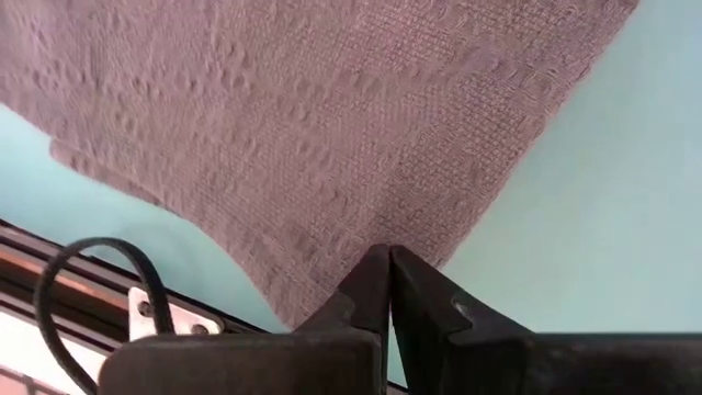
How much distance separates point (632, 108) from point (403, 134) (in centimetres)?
8.2

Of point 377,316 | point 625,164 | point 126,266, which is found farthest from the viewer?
point 126,266

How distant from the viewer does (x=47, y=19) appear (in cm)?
14.1

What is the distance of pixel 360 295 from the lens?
72 mm

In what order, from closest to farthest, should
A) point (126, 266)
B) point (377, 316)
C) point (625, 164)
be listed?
point (377, 316) < point (625, 164) < point (126, 266)

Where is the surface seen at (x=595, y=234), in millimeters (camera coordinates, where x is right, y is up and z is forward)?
(98, -13, 144)

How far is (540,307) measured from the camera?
160 mm

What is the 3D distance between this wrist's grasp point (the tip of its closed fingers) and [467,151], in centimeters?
4.7

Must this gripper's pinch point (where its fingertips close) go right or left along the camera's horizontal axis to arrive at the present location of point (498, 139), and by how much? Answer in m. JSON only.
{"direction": "right", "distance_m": 0.038}

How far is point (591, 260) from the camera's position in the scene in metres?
0.148

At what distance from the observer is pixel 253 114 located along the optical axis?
0.138 meters

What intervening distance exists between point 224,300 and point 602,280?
17.7 cm

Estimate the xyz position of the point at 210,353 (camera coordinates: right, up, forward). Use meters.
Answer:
(-0.015, -0.015, 0.036)

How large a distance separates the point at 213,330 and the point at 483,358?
0.164 metres

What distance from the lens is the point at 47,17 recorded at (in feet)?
0.460

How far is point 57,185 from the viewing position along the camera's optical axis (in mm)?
172

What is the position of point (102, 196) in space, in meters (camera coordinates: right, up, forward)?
(-0.122, 0.002, 0.170)

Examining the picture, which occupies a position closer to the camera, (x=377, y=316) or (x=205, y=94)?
(x=377, y=316)

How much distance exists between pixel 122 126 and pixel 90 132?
17 mm

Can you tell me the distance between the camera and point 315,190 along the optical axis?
0.464 ft

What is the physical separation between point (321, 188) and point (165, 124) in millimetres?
74

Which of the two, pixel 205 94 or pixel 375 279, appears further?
pixel 205 94

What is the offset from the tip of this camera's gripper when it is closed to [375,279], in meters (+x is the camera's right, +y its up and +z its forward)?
(-0.005, 0.001, -0.029)

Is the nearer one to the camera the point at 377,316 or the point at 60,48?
the point at 377,316

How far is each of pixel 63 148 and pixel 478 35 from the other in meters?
0.183

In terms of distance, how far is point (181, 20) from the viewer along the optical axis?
13.2cm

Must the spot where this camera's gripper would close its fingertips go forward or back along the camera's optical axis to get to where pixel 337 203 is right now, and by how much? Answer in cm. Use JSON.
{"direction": "forward", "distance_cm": 3.1}
